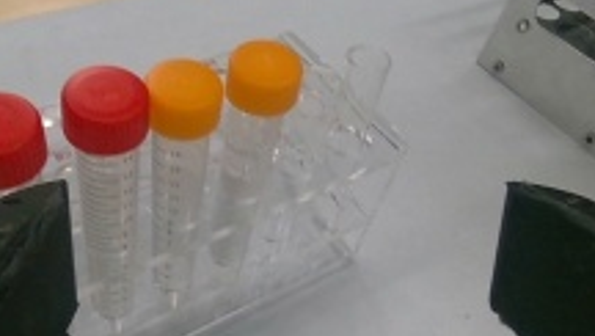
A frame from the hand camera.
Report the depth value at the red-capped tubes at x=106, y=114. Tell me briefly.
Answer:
0.133 meters.
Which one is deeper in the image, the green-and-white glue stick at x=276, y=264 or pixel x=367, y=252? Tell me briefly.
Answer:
I'd need a view that shows the green-and-white glue stick, and this one doesn't.
